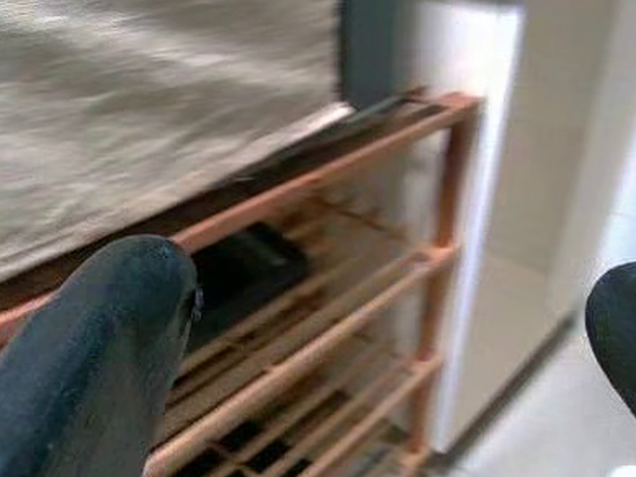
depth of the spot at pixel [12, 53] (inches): 12.8
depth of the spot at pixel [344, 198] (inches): 31.2
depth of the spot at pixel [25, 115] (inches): 13.3
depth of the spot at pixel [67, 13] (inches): 13.3
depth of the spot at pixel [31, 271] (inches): 15.3
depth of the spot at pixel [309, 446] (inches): 30.0
